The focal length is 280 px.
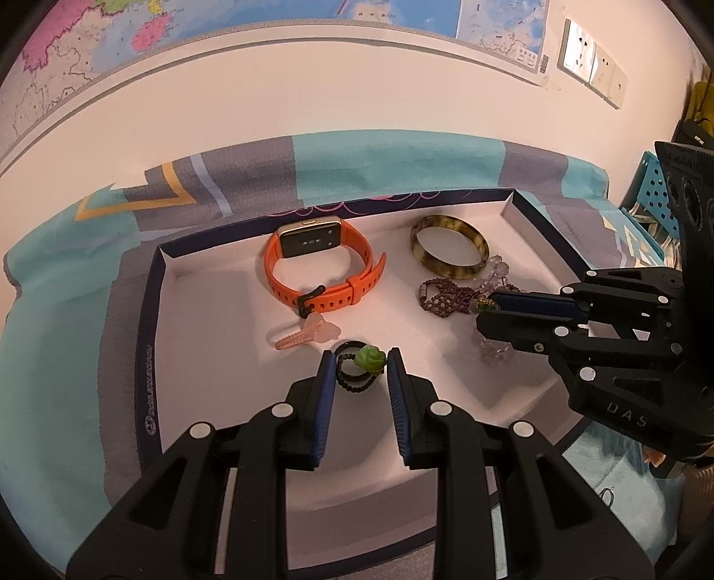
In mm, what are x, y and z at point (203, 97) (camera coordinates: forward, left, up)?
(162, 132, 160)

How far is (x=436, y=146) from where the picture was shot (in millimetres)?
254

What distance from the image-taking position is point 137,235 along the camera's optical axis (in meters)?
0.203

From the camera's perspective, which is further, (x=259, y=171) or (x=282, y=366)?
(x=259, y=171)

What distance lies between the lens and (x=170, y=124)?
0.166m

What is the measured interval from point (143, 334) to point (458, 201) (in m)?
0.237

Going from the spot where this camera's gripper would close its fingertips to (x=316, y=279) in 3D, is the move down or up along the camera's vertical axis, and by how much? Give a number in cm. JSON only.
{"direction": "up", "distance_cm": 4.0}

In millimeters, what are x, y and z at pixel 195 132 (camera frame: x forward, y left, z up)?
(183, 145, 138)

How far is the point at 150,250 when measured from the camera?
0.176 metres

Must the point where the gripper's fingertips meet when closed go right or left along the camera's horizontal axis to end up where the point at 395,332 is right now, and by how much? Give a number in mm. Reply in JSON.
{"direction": "right", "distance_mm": 20}

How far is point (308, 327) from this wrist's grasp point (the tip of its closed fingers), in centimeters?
3.2

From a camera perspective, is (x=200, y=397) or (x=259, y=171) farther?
(x=259, y=171)

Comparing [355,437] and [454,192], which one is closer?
[355,437]

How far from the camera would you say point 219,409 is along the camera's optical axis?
0.114 metres

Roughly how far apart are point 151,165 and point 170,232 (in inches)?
2.78

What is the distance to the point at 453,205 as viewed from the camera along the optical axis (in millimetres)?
209

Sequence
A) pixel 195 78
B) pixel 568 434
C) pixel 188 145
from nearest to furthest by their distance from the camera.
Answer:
pixel 568 434
pixel 195 78
pixel 188 145

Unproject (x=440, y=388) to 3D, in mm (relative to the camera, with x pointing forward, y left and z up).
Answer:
(132, -42, -52)

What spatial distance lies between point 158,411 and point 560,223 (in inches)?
14.86

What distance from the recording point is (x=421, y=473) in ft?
0.341

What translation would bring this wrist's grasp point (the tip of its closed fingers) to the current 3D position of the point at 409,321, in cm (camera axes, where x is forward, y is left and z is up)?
(2.6, -2.9, 1.5)

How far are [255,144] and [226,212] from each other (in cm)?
7.0

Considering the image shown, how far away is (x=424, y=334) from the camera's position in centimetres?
15.1

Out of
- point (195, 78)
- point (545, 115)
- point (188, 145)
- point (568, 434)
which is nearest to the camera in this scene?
point (568, 434)

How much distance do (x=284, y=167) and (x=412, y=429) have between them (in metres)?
0.226

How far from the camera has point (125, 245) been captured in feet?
0.643

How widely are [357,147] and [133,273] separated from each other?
223 millimetres
